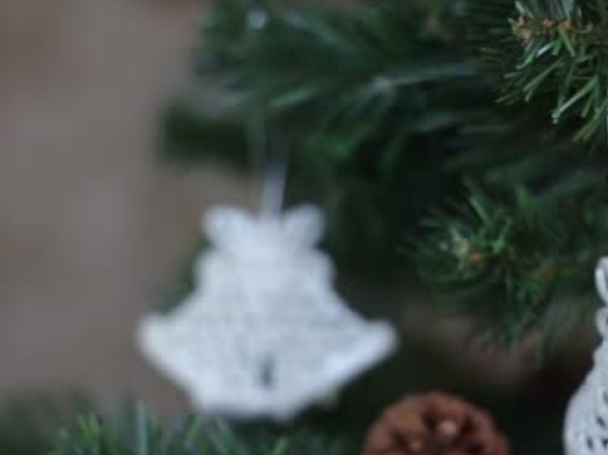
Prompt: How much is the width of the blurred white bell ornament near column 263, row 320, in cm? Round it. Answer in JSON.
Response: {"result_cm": 8}

